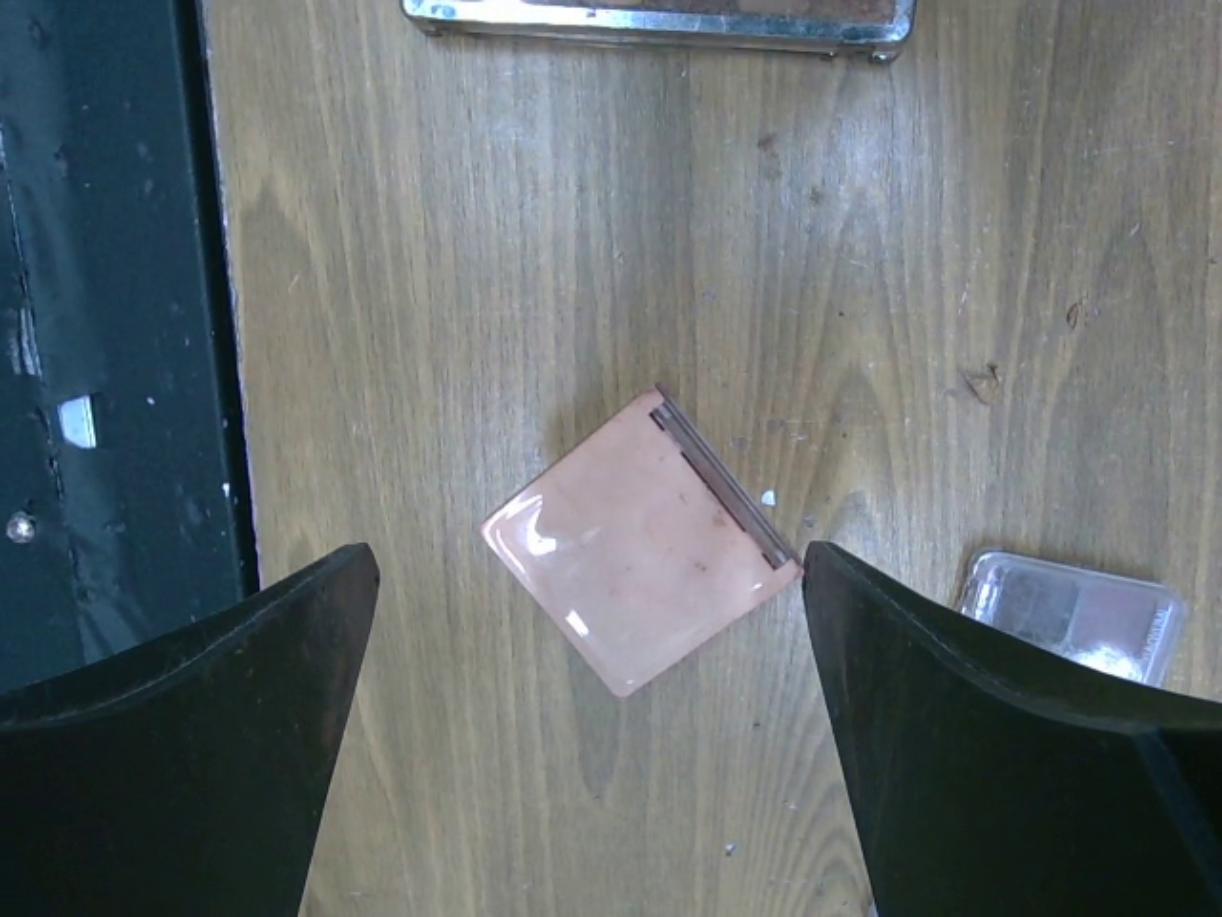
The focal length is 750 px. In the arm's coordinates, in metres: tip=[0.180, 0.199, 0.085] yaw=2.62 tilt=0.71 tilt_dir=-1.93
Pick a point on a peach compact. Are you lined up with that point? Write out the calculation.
Peach compact: pixel (631, 572)
Spot straight below the gripper: (624, 495)
Gap right in the picture ≈ 0.001 m
Gap up in the picture ≈ -0.022 m
Picture right, in the arm's axes = (cos(yaw), sin(yaw)) = (cos(2.62), sin(2.62)) = (-0.867, 0.498)
Picture up, in the arm's axes = (-sin(yaw), cos(yaw)) = (-0.498, -0.867)
Move = gap right * picture right + gap up * picture up = 0.001 * (-0.867, 0.498) + (-0.022) * (-0.498, -0.867) = (0.010, 0.020) m
Target = tip + move = (0.180, 0.199) + (0.010, 0.020) = (0.190, 0.219) m
Length of the move = sqrt(0.010^2 + 0.020^2) = 0.022 m
Lined up (within 0.02 m)? 0.022 >= 0.02, so no
